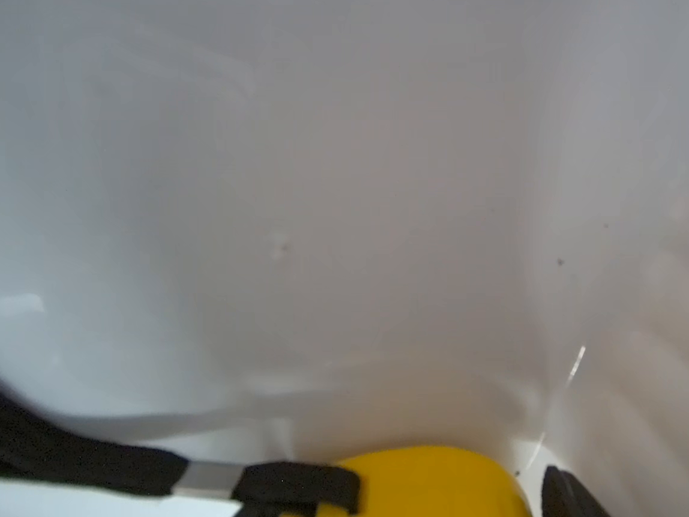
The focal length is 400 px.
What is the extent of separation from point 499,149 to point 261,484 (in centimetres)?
6.9

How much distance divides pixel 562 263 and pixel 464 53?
4.0 cm

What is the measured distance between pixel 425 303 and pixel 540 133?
0.111 feet

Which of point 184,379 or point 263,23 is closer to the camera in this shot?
point 263,23

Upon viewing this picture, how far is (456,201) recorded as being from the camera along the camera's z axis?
0.211 feet

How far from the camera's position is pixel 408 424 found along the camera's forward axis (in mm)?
88

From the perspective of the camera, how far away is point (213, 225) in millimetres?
66

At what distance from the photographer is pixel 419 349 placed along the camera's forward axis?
0.257 ft

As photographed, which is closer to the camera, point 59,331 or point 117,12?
point 117,12

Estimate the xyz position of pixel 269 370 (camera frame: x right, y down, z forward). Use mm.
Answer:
(-13, 20, 80)

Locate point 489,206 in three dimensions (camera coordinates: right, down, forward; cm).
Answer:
(2.5, -0.8, 6.5)

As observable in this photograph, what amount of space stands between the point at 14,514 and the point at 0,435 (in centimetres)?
2.7

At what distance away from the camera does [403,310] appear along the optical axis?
0.074 meters

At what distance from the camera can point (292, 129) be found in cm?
5.9

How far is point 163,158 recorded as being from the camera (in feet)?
0.201

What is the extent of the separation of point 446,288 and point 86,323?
2.32 inches

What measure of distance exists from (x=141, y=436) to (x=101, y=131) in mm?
54

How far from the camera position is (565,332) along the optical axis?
0.078m

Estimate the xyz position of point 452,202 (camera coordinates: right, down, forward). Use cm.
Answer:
(1.8, -0.9, 6.4)

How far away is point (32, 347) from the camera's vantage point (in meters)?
0.075

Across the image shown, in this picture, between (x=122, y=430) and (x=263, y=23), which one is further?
(x=122, y=430)
